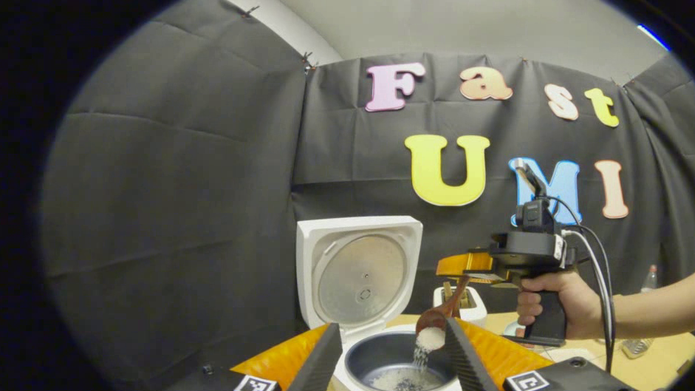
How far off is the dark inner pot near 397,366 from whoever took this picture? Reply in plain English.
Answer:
Seen from the camera, the dark inner pot near 397,366 lies at a depth of 388 mm.
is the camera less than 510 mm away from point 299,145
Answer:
no
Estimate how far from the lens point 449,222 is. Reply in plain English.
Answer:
From where the picture was taken, point 449,222 is about 860 mm away.
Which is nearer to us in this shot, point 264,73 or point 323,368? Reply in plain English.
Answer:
Looking at point 264,73 and point 323,368, what sits nearer the lens is point 323,368.
